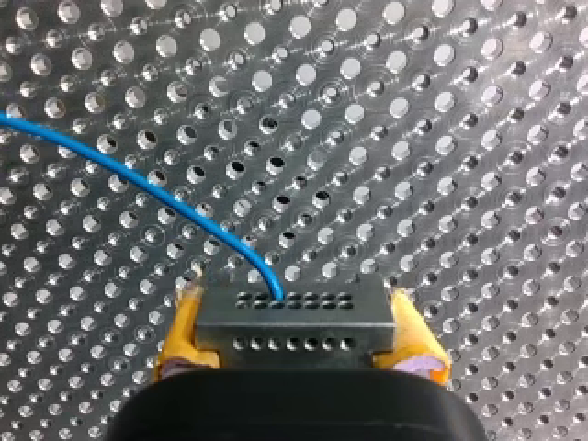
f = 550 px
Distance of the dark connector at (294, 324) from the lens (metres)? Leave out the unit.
0.121

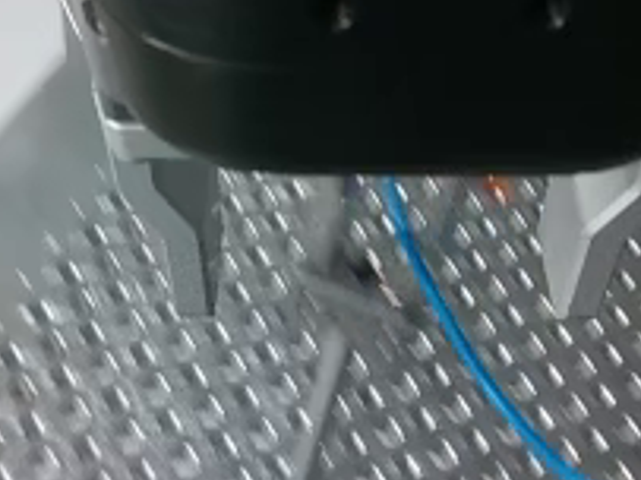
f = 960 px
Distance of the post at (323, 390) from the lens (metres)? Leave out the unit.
0.259

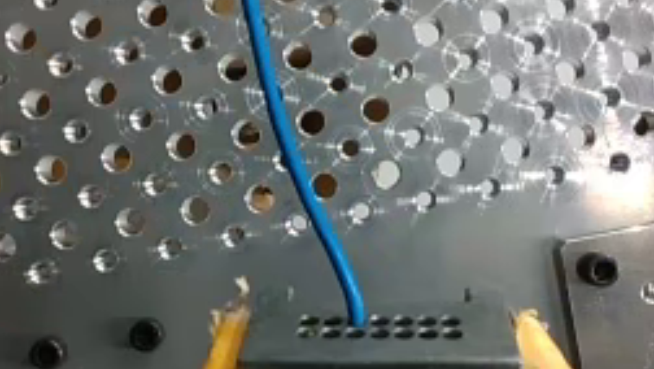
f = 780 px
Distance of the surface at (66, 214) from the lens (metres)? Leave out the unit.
0.243

